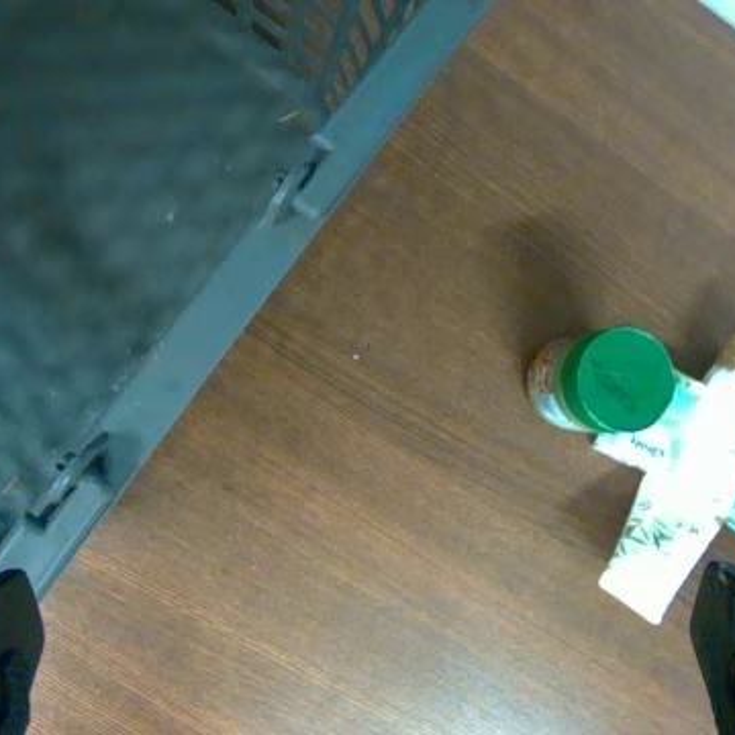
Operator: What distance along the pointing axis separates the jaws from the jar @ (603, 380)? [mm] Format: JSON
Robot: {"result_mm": 290}
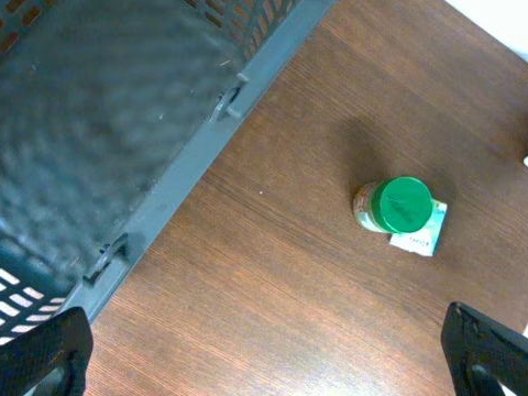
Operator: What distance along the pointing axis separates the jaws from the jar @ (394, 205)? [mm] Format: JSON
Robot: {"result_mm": 292}
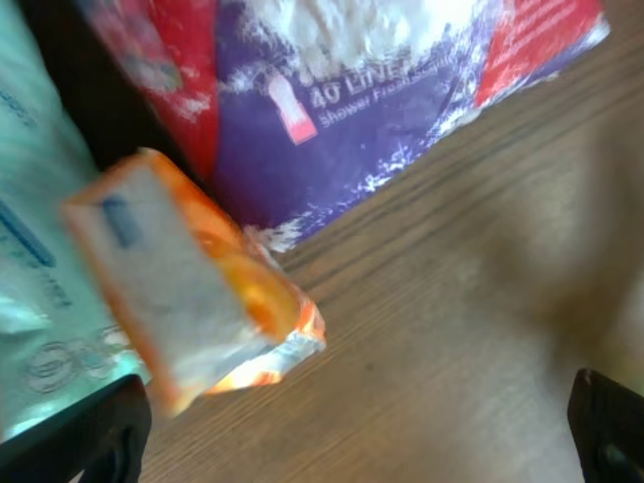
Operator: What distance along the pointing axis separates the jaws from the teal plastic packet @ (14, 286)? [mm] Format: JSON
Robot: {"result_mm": 21}
